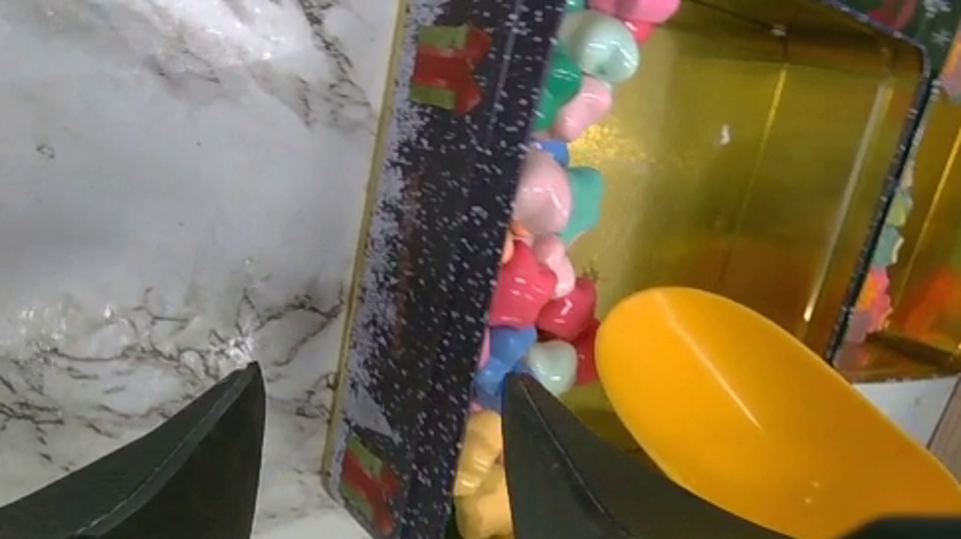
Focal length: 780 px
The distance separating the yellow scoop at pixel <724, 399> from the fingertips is 12.6 cm.
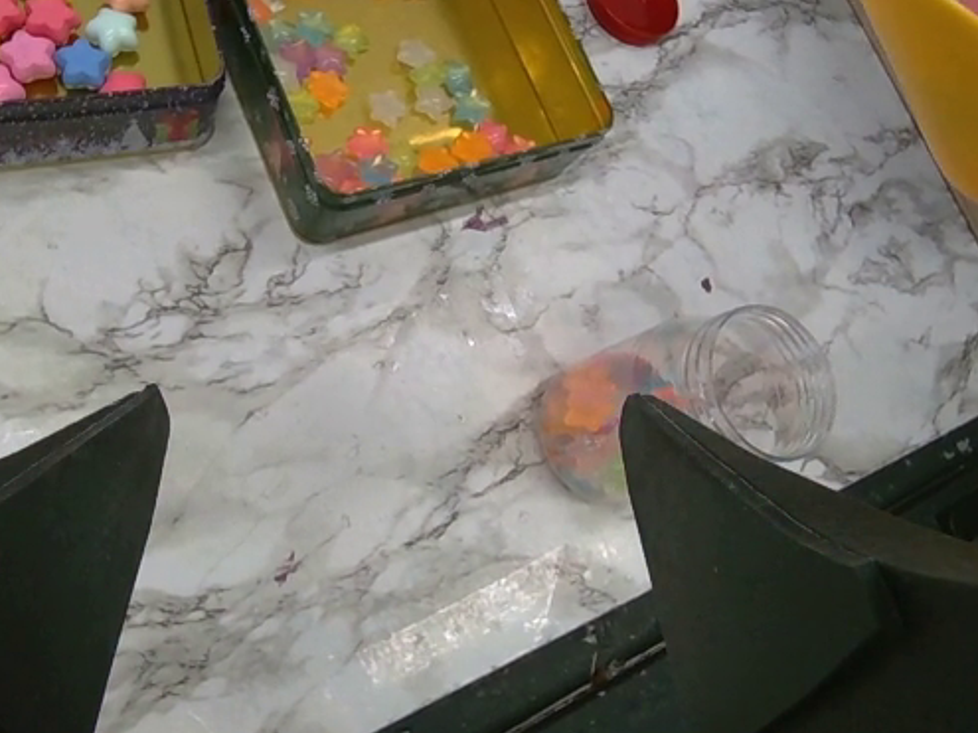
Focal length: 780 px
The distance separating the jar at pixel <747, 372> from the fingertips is 35.8 cm.
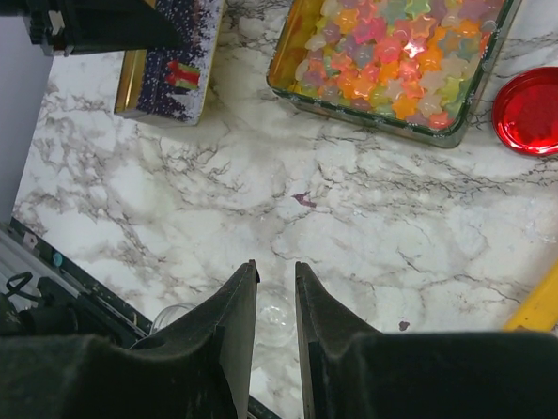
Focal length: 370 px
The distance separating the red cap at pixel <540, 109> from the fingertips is 25.0 cm.
